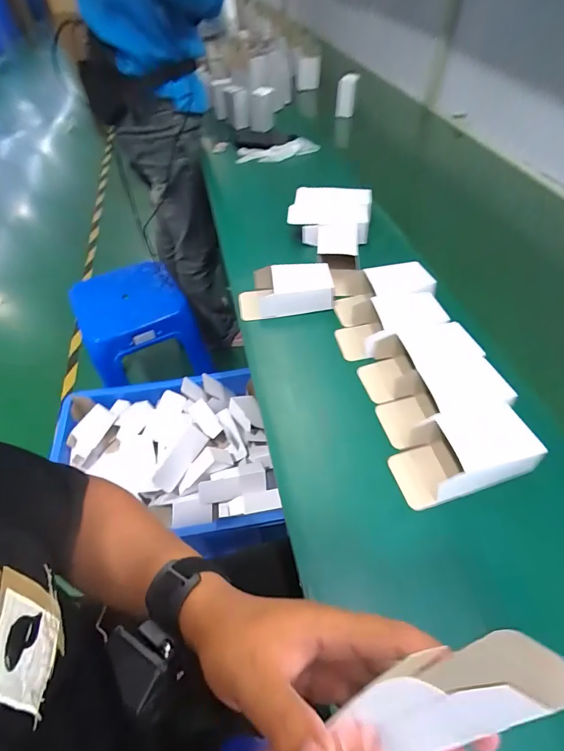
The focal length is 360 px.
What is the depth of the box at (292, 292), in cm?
57.5
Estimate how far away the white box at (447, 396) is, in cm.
43.9
